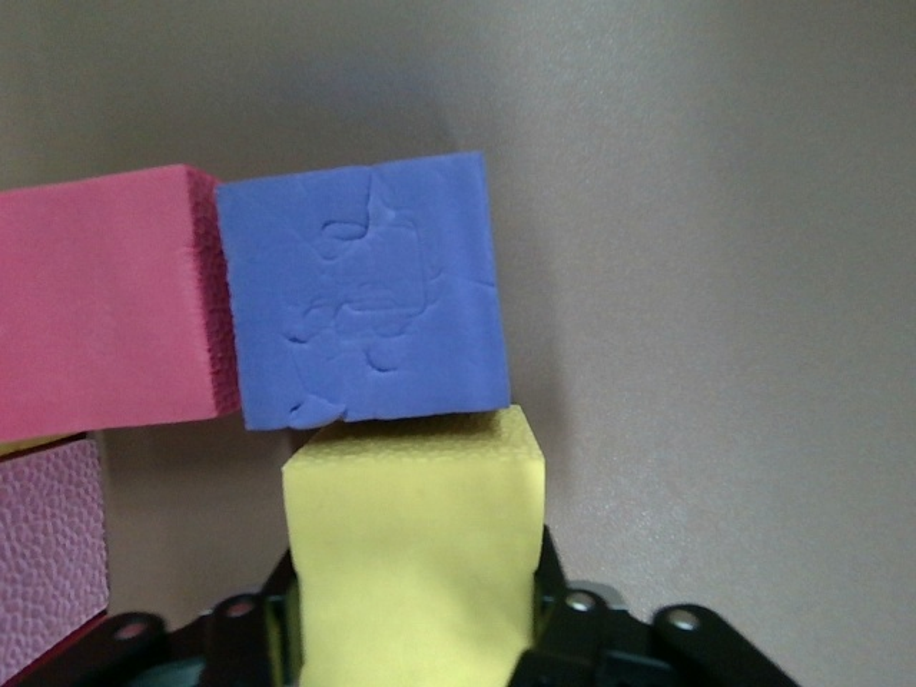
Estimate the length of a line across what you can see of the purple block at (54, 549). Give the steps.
Physical size ≈ 6.1 cm
Opposite edges: (54, 445), (54, 643)
Apparent size = 643 - 445 = 198 px
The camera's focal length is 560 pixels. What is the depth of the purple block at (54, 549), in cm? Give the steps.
Depth = focal length · physical size / apparent size = 560 · 6.1 / 198 = 17.3 cm
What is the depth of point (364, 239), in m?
0.127
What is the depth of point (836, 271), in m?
0.177
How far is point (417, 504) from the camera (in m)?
0.125
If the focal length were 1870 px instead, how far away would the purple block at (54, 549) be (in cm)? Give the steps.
Depth = focal length · physical size / apparent size = 1870 · 6.1 / 198 = 57.6 cm
